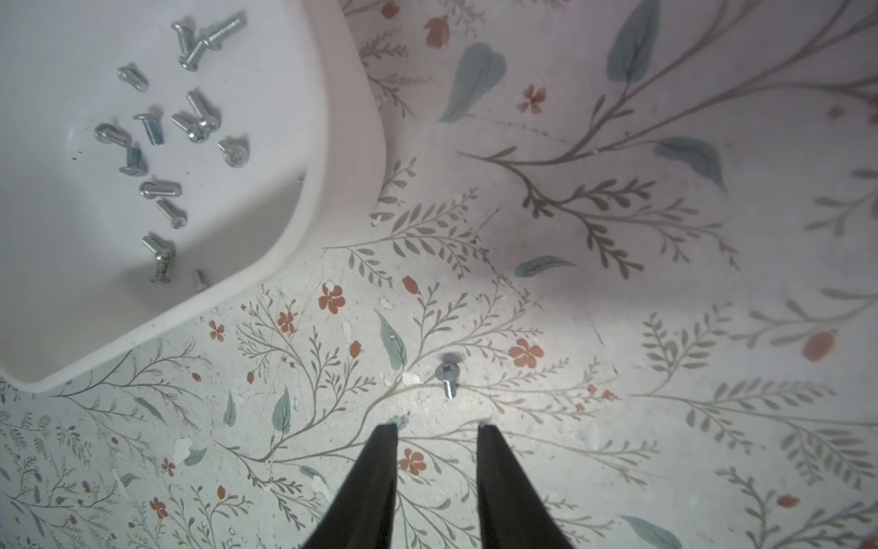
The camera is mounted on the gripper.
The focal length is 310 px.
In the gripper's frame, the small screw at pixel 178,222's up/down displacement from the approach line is 1.1in up.
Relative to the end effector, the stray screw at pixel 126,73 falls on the left.
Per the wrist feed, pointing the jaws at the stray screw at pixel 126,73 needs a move up.
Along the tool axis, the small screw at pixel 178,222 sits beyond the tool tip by 4.6in.
